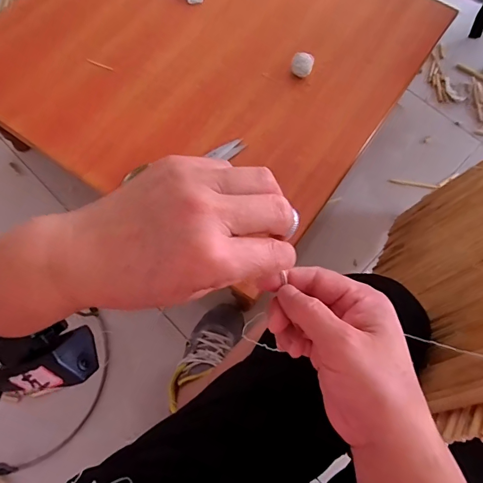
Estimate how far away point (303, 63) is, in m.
0.66
